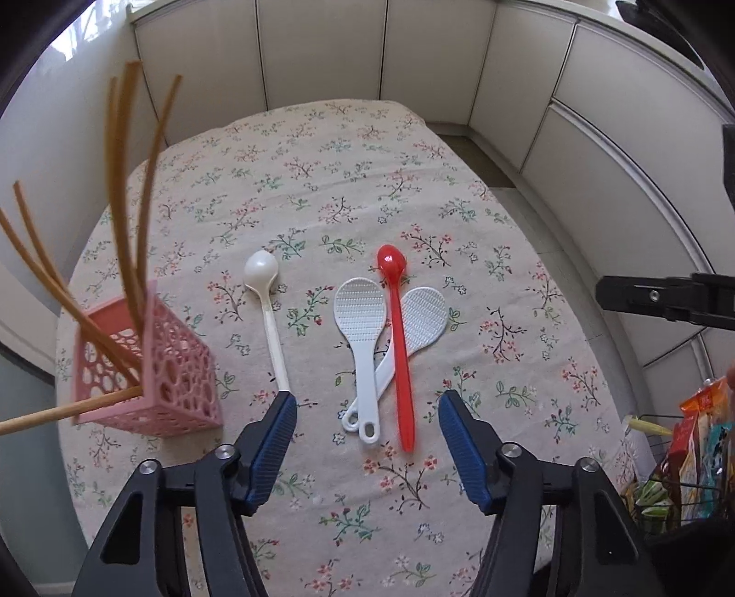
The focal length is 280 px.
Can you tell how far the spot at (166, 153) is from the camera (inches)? It's 14.6 in away.
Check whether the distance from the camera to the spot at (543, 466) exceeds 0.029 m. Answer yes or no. Yes.
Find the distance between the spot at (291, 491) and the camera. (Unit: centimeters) Roughly 17.3 cm.
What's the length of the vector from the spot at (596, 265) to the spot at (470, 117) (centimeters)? Best guess: 79.6 cm.
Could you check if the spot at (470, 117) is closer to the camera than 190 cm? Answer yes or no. Yes.
